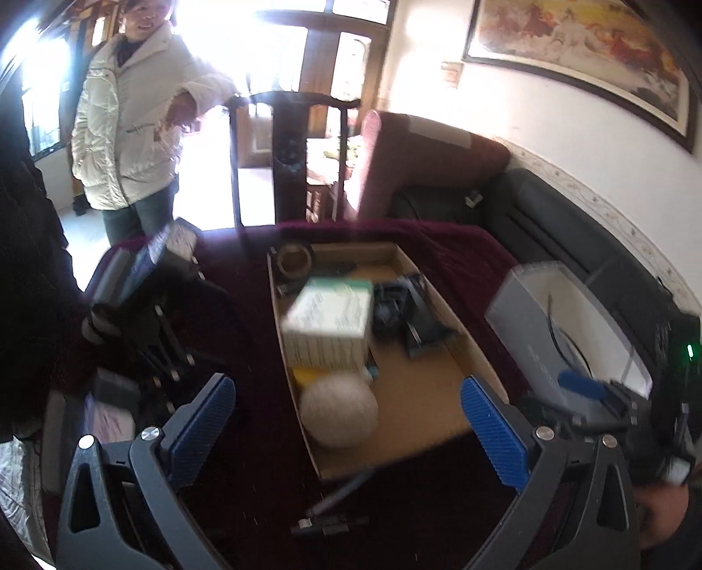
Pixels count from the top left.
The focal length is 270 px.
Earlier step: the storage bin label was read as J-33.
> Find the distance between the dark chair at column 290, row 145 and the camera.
74.9 cm
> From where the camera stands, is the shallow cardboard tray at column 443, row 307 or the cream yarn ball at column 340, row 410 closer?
the cream yarn ball
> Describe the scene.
A table with a dark red cloth stands in a bright room, holding a cardboard tray of assorted items, a grey box and some dark equipment. A person in a pale puffy jacket stands near a wooden chair. Behind the table are a dark sofa and a framed picture of horses on the wall.
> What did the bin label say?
The bin label said J-33.
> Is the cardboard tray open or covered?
The cardboard tray is open at the top.
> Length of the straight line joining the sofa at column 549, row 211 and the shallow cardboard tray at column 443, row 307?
127.3 cm
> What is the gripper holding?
Nothing; its jaws are empty.
